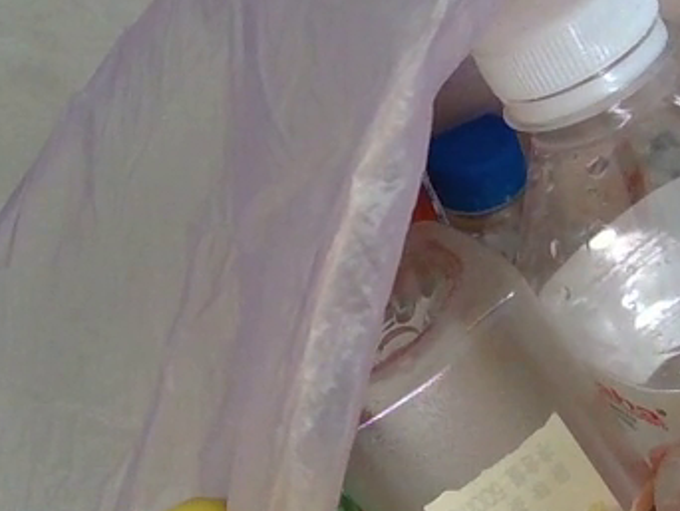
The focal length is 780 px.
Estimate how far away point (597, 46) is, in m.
0.14
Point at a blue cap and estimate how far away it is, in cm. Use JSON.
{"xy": [478, 171], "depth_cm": 17.0}
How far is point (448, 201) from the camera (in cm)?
17.9
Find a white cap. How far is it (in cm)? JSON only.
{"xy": [575, 32], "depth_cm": 13.6}
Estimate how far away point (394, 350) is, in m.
0.15
